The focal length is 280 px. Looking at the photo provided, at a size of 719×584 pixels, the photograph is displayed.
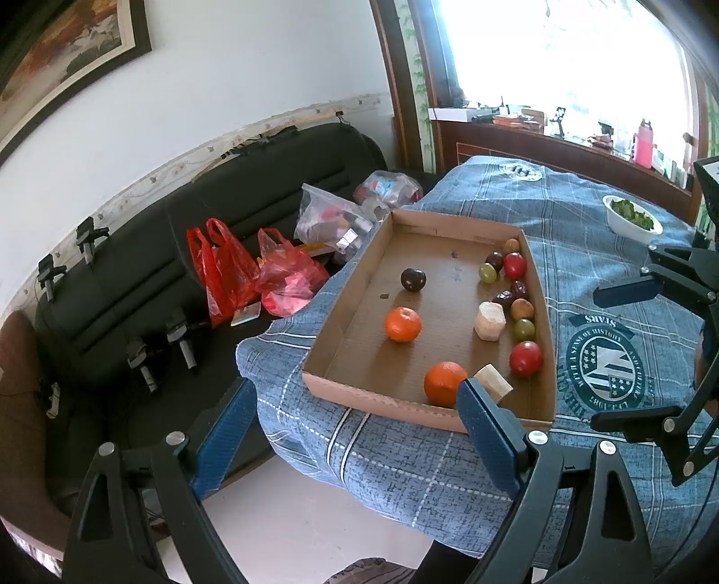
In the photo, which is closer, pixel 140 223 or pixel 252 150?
pixel 140 223

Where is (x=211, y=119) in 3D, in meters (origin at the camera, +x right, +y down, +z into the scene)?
(-0.653, -0.833, 0.918)

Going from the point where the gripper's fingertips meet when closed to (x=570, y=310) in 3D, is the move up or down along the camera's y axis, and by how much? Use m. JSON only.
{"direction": "up", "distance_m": 0.027}

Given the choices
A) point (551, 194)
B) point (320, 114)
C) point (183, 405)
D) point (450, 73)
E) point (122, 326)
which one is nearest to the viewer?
point (551, 194)

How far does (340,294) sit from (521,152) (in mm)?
1029

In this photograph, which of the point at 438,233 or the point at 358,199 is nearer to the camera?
the point at 438,233

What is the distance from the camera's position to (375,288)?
32.9 cm

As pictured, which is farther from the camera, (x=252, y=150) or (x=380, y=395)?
(x=252, y=150)

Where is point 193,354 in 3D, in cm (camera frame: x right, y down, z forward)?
(-52.4, 16.2, 76.9)

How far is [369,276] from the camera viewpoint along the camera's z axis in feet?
1.10

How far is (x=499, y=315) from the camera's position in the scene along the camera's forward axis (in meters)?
0.24

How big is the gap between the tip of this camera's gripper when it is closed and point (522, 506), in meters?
0.10

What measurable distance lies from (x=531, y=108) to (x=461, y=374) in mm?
1255

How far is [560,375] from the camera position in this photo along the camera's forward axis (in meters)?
0.21

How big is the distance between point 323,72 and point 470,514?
1.72m

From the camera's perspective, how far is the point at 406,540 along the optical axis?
58.9 cm

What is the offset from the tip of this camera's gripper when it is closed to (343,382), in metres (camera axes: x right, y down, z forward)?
(-0.011, 0.035, 0.111)

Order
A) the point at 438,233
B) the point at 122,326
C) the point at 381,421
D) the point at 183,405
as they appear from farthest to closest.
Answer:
the point at 122,326, the point at 183,405, the point at 438,233, the point at 381,421

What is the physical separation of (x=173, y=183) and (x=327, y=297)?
3.618ft

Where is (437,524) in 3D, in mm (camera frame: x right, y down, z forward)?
(62, 170, 157)

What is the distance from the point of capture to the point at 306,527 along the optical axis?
658 mm

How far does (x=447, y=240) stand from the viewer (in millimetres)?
392

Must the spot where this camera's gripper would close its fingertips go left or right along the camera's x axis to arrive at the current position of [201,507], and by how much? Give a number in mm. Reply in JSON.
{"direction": "left", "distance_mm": 36}

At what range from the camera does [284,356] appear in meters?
0.29

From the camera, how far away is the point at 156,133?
0.79 metres

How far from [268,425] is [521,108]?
137.6cm

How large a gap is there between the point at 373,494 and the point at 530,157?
1.15 meters
